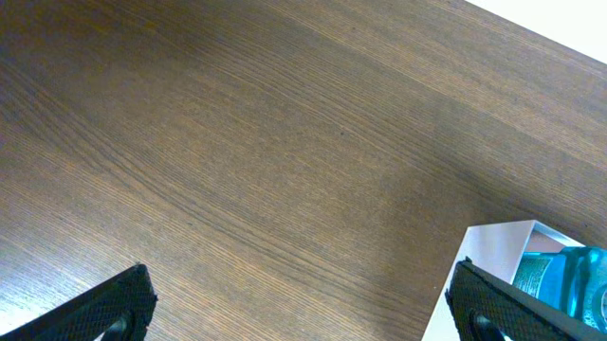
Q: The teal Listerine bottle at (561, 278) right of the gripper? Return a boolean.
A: True
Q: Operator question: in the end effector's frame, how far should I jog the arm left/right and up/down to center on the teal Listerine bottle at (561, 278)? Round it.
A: 0.19 metres right, 0.10 metres down.
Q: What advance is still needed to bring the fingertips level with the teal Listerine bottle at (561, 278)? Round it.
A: 0.10 metres.
